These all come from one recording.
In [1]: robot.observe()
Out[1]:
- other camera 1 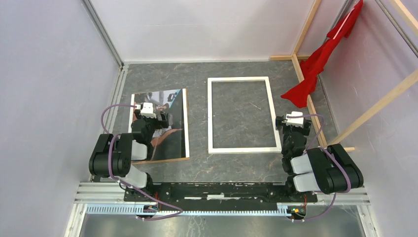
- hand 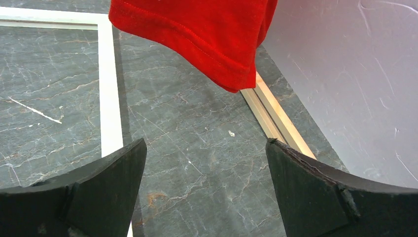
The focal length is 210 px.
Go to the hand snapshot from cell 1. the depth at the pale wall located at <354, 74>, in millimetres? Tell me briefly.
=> Approximately 306 mm.
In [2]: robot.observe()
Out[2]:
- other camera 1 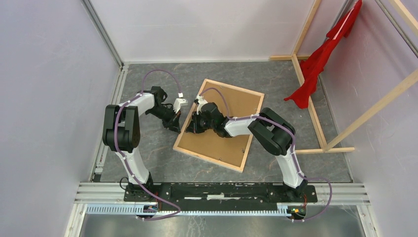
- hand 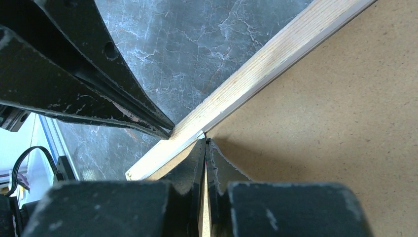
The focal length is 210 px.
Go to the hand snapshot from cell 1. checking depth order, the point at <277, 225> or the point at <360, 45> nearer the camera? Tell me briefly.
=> Going with the point at <277, 225>.
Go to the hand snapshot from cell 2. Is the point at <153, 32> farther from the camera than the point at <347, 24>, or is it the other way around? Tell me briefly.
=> The farther one is the point at <153, 32>.
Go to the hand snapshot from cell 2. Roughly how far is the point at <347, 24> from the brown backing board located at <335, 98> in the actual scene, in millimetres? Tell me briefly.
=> Looks like 35 mm.
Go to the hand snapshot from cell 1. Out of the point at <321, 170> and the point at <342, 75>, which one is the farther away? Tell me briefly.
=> The point at <342, 75> is the more distant one.
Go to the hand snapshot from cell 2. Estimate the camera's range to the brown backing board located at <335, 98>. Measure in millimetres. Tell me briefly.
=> Roughly 103 mm from the viewpoint.
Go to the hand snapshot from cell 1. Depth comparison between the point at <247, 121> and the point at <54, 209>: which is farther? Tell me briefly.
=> The point at <247, 121> is further.
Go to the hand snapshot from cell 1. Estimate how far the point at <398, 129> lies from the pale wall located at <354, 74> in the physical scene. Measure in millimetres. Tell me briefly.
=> Approximately 92 mm.
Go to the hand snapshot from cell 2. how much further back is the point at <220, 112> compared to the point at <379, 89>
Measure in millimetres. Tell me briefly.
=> Around 45 mm deeper.
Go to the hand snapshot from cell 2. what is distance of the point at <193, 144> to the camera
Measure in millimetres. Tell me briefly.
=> I'd say 164 mm.
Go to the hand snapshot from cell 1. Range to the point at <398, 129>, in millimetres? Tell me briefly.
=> I'd say 267 mm.
